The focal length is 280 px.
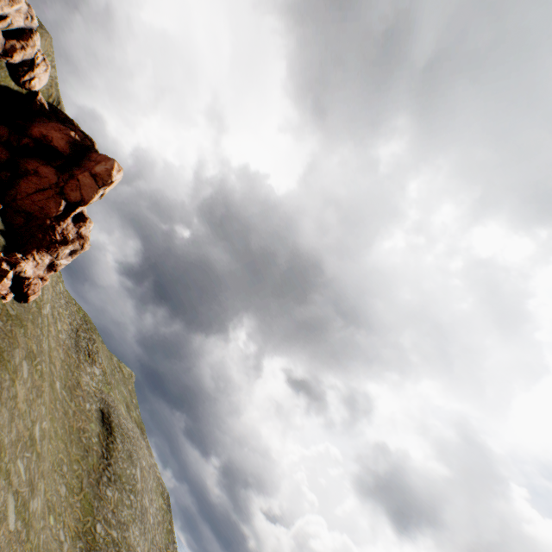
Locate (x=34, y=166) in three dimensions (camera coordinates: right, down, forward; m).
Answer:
(-16.01, -7.25, 18.33)

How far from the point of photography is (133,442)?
34688 mm

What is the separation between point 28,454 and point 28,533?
11.8ft

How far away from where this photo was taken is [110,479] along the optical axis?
2684cm

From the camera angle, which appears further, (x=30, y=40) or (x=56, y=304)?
(x=56, y=304)

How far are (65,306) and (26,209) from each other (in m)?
23.6

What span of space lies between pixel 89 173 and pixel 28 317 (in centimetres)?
1068

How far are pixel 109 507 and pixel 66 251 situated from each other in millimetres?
22568

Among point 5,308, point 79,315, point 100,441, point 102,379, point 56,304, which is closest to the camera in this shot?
point 5,308

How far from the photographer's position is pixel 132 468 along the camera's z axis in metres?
31.5

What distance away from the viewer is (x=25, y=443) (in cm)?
1467

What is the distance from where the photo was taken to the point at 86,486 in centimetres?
2353

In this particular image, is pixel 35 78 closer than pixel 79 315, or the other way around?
pixel 35 78

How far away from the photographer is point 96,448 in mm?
27672

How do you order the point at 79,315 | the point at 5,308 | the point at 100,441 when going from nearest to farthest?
the point at 5,308 < the point at 100,441 < the point at 79,315

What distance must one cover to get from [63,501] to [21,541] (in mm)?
7846

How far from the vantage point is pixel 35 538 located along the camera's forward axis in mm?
14812

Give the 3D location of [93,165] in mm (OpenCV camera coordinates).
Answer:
(-13859, -8420, 20969)

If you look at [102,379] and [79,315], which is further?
[79,315]

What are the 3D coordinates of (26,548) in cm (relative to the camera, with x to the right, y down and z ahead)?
(-1223, 1333, 1352)

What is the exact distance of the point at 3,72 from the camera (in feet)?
56.6

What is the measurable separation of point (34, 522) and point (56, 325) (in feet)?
68.3

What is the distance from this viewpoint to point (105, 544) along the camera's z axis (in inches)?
847
